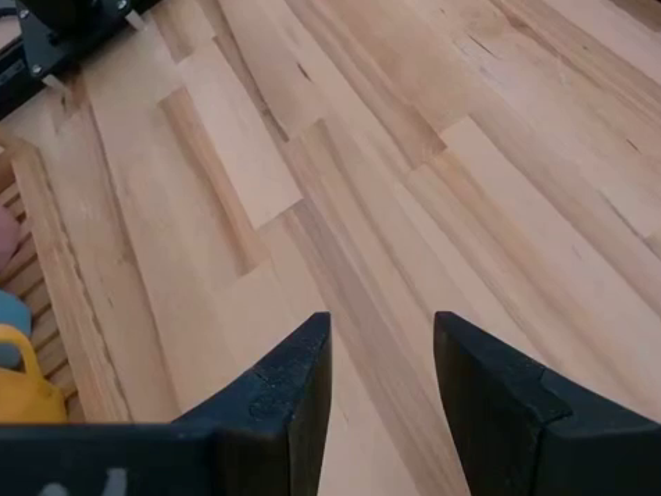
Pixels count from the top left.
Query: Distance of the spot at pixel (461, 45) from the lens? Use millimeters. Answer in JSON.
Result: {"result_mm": 313}
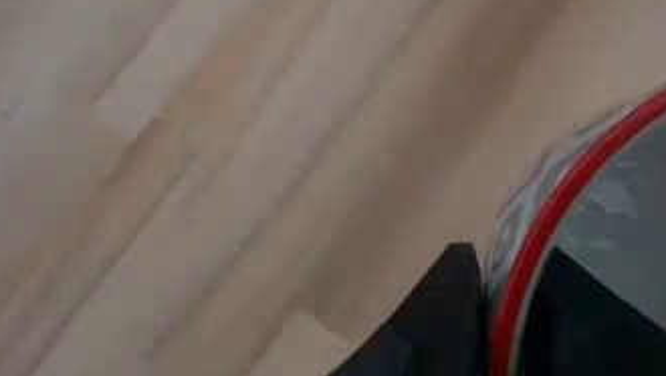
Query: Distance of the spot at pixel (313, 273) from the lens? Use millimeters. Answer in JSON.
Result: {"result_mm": 274}
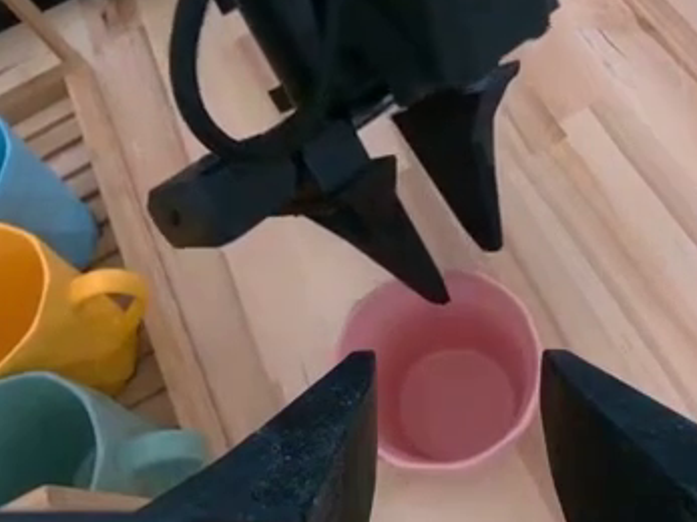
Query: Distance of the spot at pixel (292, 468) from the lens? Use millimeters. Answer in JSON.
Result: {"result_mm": 68}
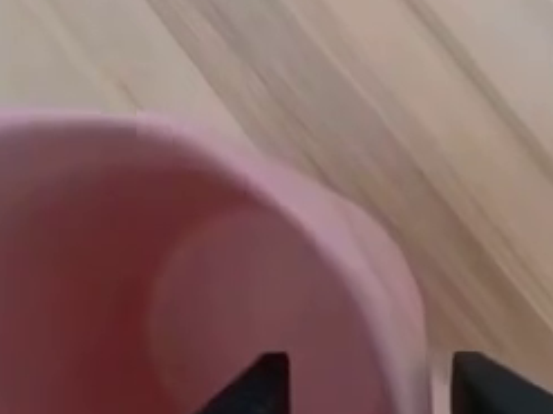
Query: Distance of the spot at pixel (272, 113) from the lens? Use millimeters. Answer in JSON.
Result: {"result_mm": 183}
